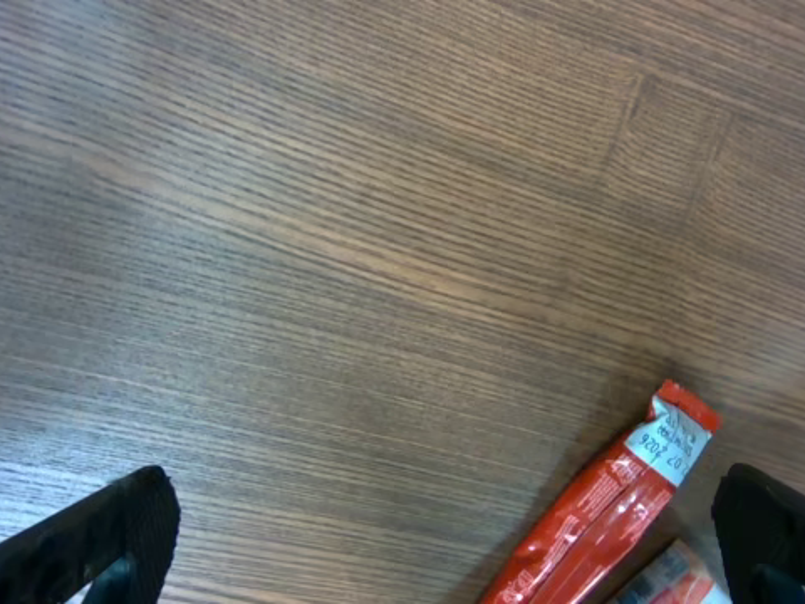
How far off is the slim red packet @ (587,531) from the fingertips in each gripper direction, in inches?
2.0 inches to the right, 3.5 inches down, 2.8 inches forward.
